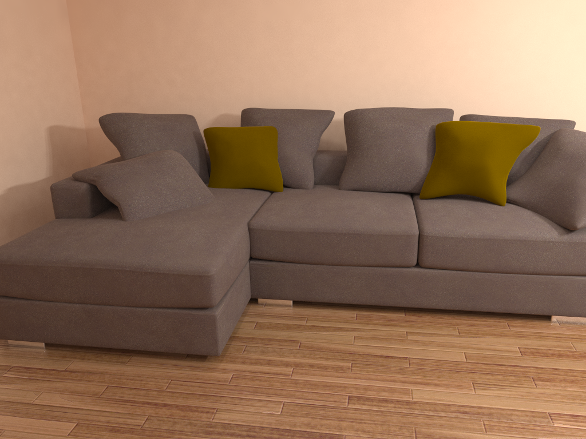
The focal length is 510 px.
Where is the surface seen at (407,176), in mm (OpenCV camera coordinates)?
(782, -295, 3459)

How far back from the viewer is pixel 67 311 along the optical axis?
262cm

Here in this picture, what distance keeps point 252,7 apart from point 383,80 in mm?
1182

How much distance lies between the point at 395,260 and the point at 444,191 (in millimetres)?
683

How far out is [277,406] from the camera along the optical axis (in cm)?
227

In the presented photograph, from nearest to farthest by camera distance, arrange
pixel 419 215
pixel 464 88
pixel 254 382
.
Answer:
pixel 254 382 → pixel 419 215 → pixel 464 88

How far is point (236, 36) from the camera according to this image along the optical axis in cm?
408

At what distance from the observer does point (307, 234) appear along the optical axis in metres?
2.95

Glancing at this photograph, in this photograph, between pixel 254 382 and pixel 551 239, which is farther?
pixel 551 239

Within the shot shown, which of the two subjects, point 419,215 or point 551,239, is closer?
point 551,239

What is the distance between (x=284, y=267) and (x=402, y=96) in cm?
184

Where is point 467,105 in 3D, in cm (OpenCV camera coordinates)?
(136, -89, 396)

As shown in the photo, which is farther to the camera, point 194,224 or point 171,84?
point 171,84

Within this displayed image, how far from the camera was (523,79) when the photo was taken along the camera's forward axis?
3.84 metres

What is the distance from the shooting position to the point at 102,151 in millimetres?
4593

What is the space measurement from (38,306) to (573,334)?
287 centimetres

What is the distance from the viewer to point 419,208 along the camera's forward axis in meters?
3.19

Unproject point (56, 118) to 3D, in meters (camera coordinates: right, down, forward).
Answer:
(-1.93, -0.83, 4.15)

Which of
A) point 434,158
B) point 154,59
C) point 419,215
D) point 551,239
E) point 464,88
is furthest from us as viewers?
point 154,59

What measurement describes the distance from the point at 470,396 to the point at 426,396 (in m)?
0.20

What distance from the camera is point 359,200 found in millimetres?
3295

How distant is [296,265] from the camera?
3036 millimetres

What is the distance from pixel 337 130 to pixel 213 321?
223 cm
